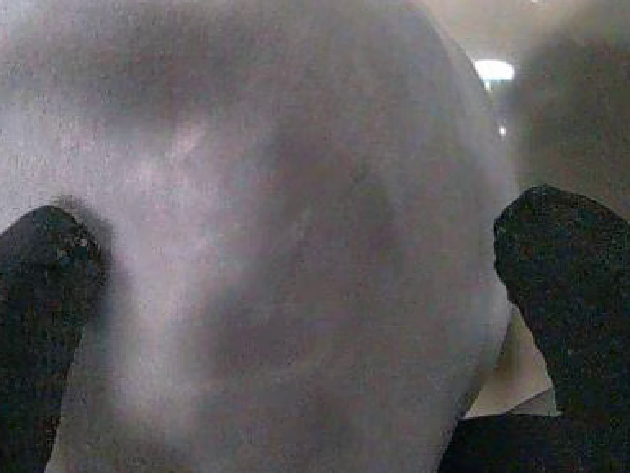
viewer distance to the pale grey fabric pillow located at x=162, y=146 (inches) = 4.1
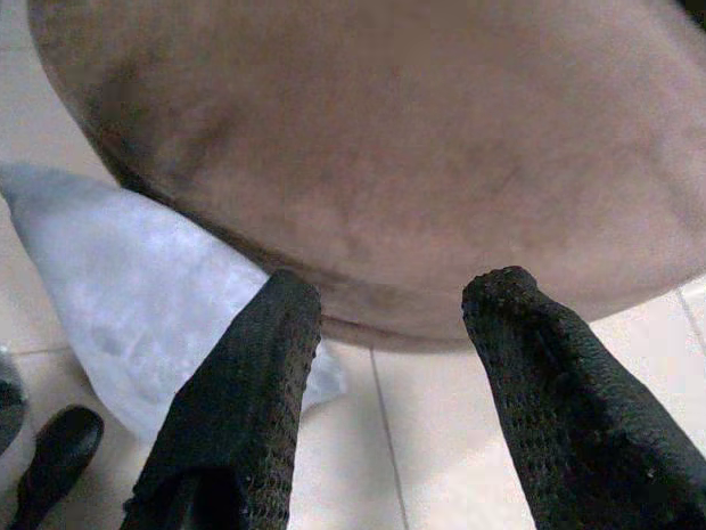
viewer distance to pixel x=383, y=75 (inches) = 14.2
